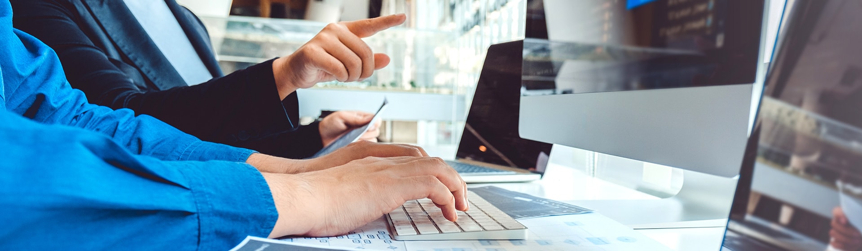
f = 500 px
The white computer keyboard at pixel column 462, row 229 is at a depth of 39.8 centimeters.
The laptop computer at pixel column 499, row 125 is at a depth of 87.4 centimeters.
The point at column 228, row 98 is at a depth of 71.7 centimeters.
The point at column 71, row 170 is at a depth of 26.9 centimeters.
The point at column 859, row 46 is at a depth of 25.7 centimeters.
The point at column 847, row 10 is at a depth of 26.1 centimeters.
